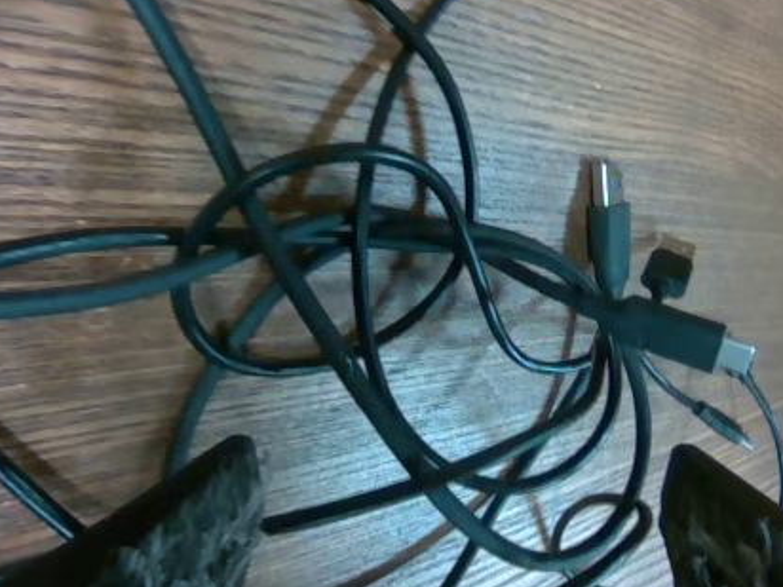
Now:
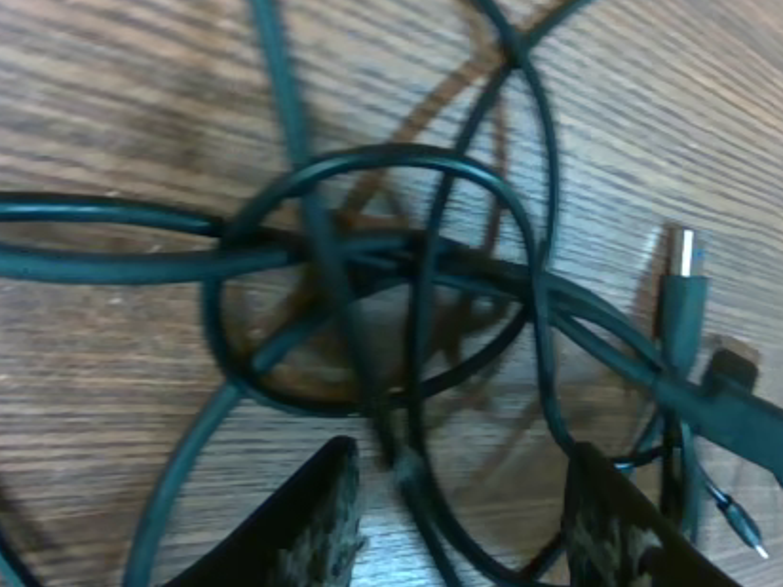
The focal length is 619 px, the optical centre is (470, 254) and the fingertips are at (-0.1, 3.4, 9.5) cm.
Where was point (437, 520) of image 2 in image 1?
[415, 448]
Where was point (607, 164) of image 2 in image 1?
[517, 117]
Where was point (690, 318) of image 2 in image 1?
[618, 241]
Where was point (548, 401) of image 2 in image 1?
[498, 328]
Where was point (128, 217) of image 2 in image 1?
[98, 244]
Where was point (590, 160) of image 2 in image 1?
[501, 117]
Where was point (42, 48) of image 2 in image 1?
out of view
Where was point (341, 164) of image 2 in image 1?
[269, 172]
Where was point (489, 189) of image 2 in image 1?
[406, 169]
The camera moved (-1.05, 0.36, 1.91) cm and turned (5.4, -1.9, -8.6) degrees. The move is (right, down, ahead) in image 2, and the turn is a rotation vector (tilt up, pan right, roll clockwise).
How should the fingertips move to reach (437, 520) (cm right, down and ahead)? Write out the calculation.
In image 1: (415, 448)
Lens distortion: small
Corrected for the turn = (415, 448) rotated by (-5.4, 1.9, 8.6) degrees = (400, 504)
Disparity in x = 400 − 437 = -37 px
Pixels from centre = 400 − 470 = -70 px
Depth = (focal length × move right − pixels from centre × move ahead) ÷ disparity = (619 × (-1.05) − (-70) × 1.91) ÷ (-37) = (-649.95 − (-133.7)) ÷ (-37) = -516.25 ÷ (-37) = 14.0 cm
Right of the camera = (x − centre x) × depth ÷ focal length = (437 − 470) × 14.0 ÷ 619 = -0.7 cm
Down from the camera = (y − centre y) × depth ÷ focal length = (520 − 254) × 14.0 ÷ 619 = 6.0 cm
From the fingertips = (right, down, depth) − fingertips = (-0.7, 6.0, 14.0) − (-0.1, 3.4, 9.5) = (-0.6, 2.6, 4.5) cm
If I closed now, would that point be between the fingertips? no
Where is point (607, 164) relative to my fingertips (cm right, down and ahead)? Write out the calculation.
In image 1: (517, 117)
Lens distortion: small
Corrected for the turn = (517, 117) rotated by (-5.4, 1.9, 8.6) degrees = (552, 186)
Disparity in x = 552 − 607 = -55 px
Pixels from centre = 552 − 470 = 82 px
Depth = (focal length × move right − pixels from centre × move ahead) ÷ disparity = (619 × (-1.05) − 82 × 1.91) ÷ (-55) = (-649.95 − 156.62) ÷ (-55) = -806.57 ÷ (-55) = 14.7 cm
Right of the camera = (x − centre x) × depth ÷ focal length = (607 − 470) × 14.7 ÷ 619 = 3.3 cm
Down from the camera = (y − centre y) × depth ÷ focal length = (164 − 254) × 14.7 ÷ 619 = -2.1 cm
From the fingertips = (right, down, depth) − fingertips = (3.3, -2.1, 14.7) − (-0.1, 3.4, 9.5) = (3.4, -5.5, 5.2) cm
If I closed now, would that point be between the fingertips? no
